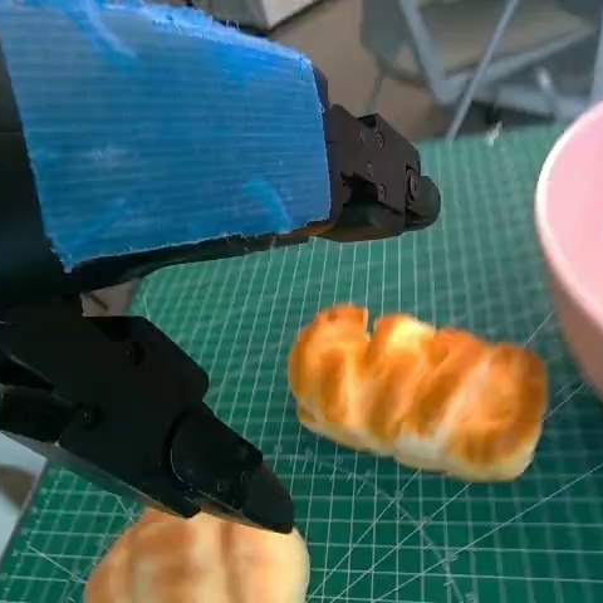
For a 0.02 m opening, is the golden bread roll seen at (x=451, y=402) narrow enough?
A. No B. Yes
A. No
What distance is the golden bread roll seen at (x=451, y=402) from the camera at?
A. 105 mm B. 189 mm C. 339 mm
B. 189 mm
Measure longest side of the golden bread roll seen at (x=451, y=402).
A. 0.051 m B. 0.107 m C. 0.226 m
B. 0.107 m
